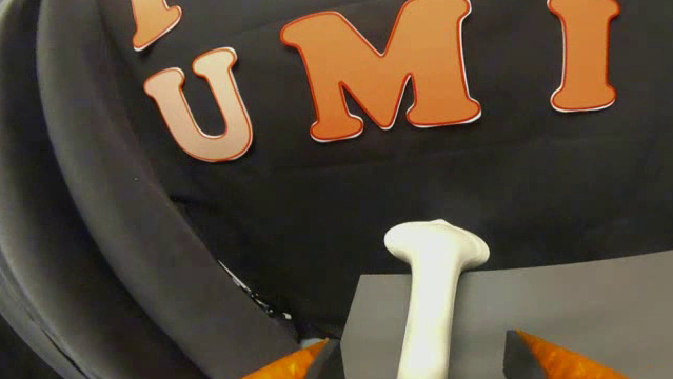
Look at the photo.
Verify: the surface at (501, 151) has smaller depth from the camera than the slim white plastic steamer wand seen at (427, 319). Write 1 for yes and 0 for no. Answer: 0
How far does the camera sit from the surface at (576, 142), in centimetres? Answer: 66.6 centimetres
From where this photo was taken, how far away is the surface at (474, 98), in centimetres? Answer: 66.4 centimetres
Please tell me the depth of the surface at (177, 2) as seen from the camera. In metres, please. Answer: 0.631 metres
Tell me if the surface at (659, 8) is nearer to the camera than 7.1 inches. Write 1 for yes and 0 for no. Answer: 0
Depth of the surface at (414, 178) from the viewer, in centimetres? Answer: 79.1 centimetres
